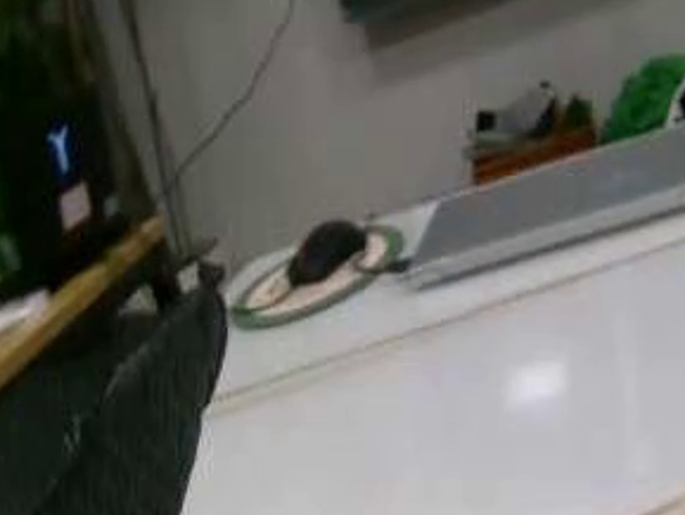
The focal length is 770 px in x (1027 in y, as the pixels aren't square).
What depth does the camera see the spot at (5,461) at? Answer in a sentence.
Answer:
The depth is 8.8 centimeters.
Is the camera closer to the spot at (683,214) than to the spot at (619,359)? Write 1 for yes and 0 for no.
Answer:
0
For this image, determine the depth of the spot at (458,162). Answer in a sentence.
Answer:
It's roughly 259.6 centimeters from the lens.
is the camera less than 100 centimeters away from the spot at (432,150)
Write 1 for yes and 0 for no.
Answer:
0
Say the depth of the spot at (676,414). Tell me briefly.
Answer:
44.8 centimeters or so.
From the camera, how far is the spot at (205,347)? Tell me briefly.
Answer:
Approximately 12.1 centimeters.
